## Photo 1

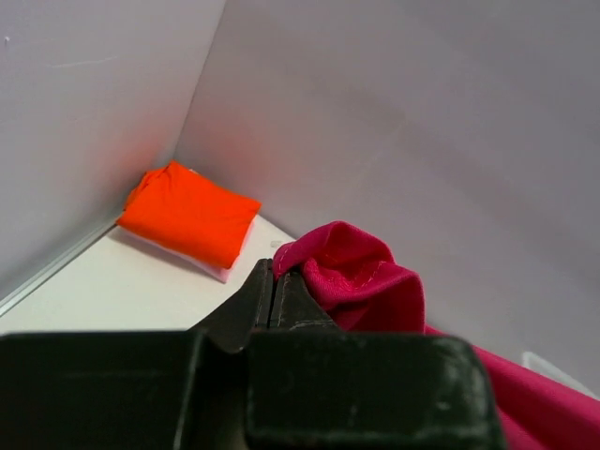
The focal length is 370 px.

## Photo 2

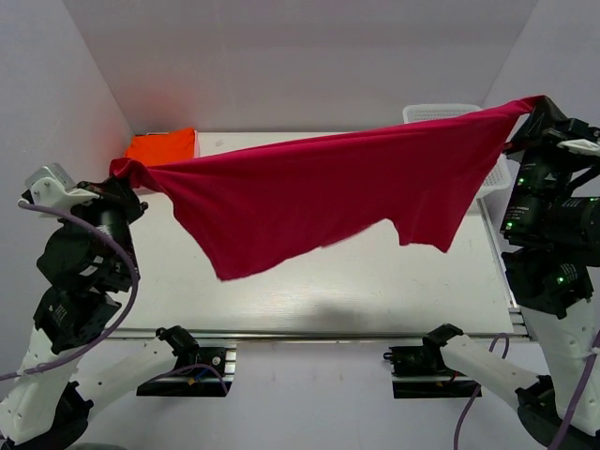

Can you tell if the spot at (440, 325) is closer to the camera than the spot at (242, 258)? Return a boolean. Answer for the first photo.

False

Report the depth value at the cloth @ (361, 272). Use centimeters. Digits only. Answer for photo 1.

13.5

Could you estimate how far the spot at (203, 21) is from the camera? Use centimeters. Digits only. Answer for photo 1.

61.6

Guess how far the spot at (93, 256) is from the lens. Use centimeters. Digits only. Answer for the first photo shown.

61.5

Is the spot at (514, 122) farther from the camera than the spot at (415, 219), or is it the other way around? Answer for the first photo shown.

spot at (415, 219)

